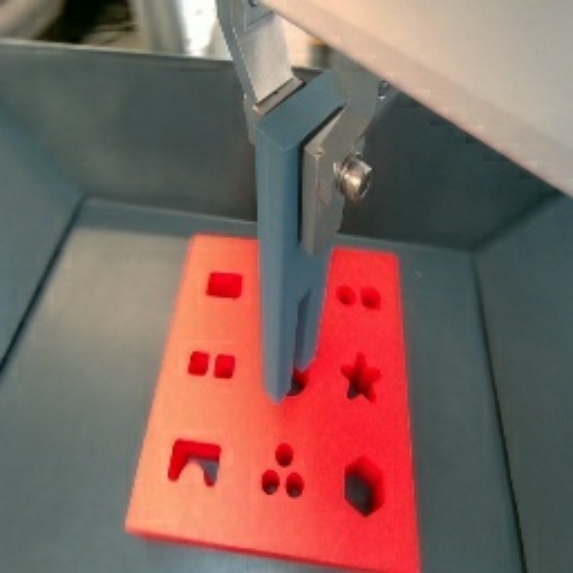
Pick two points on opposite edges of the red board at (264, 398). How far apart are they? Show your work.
True size ~ 22.9 cm
Edges: (157, 387), (408, 415)
Size in the image = sqrt((408 - 157)**2 + (415 - 387)**2) = 253 px
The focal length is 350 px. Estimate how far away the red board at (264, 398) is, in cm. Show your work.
Depth = focal length * true size / size in the image = 350 * 22.9 / 253 = 31.7 cm
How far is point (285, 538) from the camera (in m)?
0.270
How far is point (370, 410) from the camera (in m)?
0.313
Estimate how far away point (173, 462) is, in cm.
30.0
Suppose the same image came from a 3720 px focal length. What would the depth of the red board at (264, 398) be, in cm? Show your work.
Depth = focal length * true size / size in the image = 3720 * 22.9 / 253 = 336.7 cm
